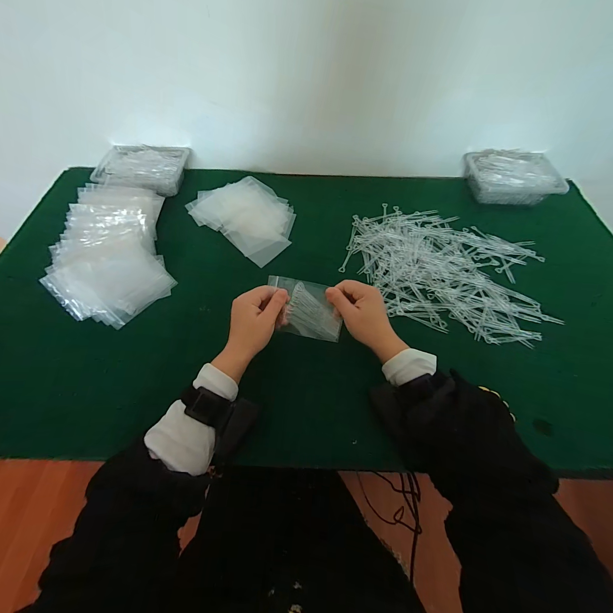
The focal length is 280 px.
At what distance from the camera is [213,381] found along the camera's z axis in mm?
345

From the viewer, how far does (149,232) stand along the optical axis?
0.516 m

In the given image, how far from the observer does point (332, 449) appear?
1.593 ft

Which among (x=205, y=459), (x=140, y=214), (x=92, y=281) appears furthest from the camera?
(x=140, y=214)

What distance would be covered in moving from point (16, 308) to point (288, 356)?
1.673ft

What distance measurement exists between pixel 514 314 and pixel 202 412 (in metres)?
0.502

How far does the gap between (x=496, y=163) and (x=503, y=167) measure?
1.9 centimetres

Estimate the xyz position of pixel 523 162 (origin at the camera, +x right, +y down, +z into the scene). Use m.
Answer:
(0.450, -0.298, 0.583)

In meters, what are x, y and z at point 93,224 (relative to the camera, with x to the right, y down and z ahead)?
(-0.368, -0.142, 0.487)

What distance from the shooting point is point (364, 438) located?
18.49 inches

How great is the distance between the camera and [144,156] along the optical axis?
603 millimetres

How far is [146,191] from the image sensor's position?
21.49 inches

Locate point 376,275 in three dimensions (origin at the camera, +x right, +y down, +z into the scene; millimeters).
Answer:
(128, -57, 514)

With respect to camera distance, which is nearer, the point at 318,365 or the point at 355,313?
the point at 355,313

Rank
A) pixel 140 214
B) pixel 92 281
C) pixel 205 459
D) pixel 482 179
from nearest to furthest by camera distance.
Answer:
pixel 205 459 → pixel 92 281 → pixel 140 214 → pixel 482 179

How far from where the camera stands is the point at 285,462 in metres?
0.490

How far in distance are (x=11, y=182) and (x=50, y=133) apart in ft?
0.605

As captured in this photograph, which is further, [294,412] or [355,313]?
[294,412]

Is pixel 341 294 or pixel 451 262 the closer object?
pixel 341 294

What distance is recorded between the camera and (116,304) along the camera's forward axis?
460mm

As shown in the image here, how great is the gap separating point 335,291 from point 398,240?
23.2cm

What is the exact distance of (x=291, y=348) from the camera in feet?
1.747

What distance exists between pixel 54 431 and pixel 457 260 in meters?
0.870
